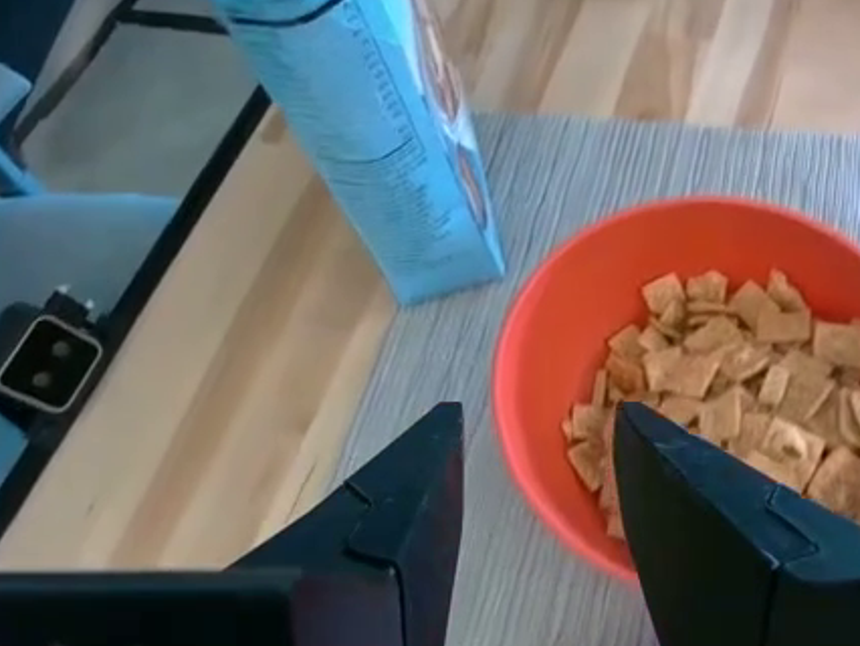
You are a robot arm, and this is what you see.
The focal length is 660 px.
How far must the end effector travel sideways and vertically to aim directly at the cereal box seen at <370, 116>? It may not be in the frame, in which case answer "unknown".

5.2 cm left; 4.6 cm up

